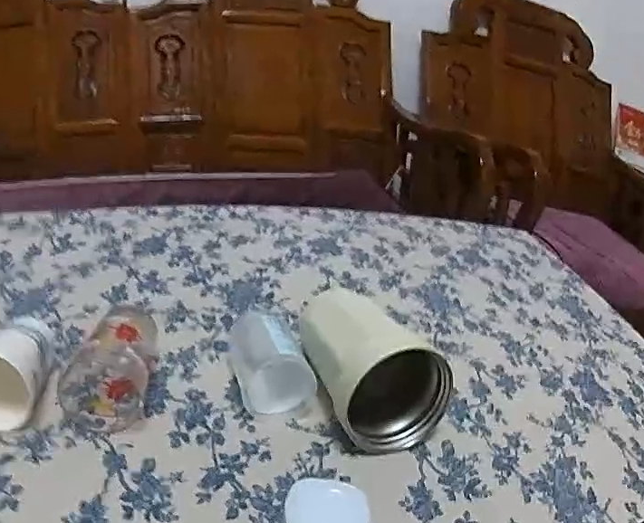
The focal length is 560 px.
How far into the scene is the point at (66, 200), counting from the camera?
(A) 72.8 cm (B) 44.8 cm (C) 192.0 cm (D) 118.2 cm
D
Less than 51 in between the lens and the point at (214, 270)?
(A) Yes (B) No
A
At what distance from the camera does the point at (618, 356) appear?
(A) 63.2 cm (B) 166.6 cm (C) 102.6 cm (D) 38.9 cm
A
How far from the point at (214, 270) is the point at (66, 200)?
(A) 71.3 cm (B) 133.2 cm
A
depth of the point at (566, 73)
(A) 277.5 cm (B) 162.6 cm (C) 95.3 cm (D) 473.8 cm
B
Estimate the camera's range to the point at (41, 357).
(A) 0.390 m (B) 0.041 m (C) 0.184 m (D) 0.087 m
A
